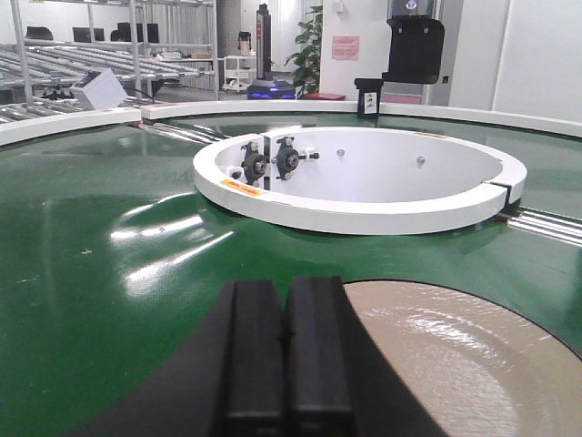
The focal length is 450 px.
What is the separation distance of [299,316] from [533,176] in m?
0.935

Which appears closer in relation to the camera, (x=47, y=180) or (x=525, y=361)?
(x=525, y=361)

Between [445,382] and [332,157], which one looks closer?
[445,382]

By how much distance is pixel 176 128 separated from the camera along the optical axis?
4.087 ft

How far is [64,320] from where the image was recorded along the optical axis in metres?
0.407

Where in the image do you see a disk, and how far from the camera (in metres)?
[456, 363], 0.334 metres

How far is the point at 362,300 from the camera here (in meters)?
0.381

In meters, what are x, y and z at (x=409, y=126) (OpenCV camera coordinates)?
(0.391, -0.235, 1.393)

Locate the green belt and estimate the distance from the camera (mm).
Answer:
(108, 272), 488 mm

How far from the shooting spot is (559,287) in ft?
1.559

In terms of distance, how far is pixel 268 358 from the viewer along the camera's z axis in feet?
0.295

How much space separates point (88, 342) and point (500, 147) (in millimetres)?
1054

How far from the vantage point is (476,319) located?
361 millimetres

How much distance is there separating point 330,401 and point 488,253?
531 mm

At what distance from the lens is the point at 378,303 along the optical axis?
38.0cm

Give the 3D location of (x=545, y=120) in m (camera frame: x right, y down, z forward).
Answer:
(0.769, -0.240, 1.331)

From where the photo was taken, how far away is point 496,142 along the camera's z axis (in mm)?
1167

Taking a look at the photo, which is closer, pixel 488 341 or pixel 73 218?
pixel 488 341

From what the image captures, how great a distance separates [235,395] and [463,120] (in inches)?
61.62
